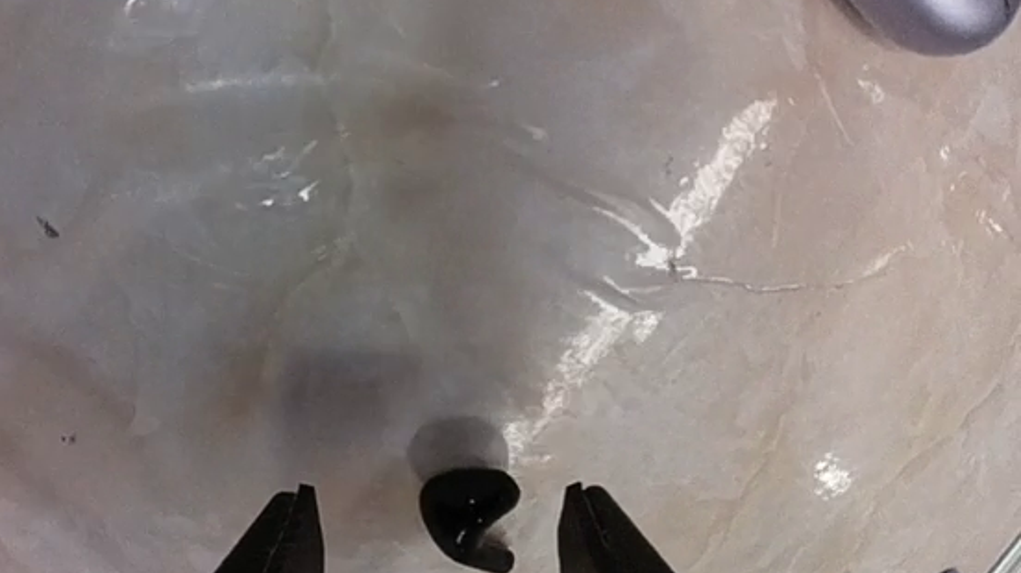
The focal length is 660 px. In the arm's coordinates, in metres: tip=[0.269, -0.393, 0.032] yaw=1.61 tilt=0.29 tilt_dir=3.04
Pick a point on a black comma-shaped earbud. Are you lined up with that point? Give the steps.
Black comma-shaped earbud: pixel (468, 509)
Going straight down, the gripper lands at: (432, 442)
Error right in the picture ≈ 0.006 m
Error up in the picture ≈ -0.014 m
Picture right, in the arm's axes = (cos(yaw), sin(yaw)) = (cos(1.61), sin(1.61)) = (-0.039, 0.999)
Picture up, in the arm's axes = (-sin(yaw), cos(yaw)) = (-0.999, -0.039)
Move = error right × picture right + error up × picture up = 0.006 × (-0.039, 0.999) + (-0.014) × (-0.999, -0.039) = (0.014, 0.007) m
Target = tip + move = (0.269, -0.393) + (0.014, 0.007) = (0.283, -0.386) m
Length of the move = √(0.014² + 0.007²) = 0.016 m
Lined up (within 0.02 m)? 0.016 < 0.02, so yes
